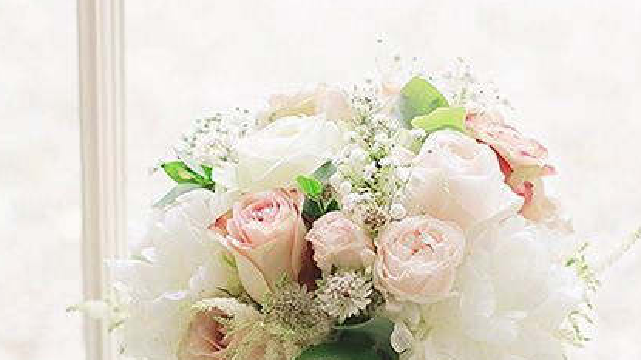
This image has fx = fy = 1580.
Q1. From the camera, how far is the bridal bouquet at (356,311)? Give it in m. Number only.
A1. 0.867

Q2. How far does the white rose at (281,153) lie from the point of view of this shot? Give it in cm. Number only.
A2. 89.6

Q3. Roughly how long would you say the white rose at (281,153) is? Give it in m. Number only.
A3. 0.076

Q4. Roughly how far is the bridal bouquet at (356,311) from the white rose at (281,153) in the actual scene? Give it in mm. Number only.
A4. 102

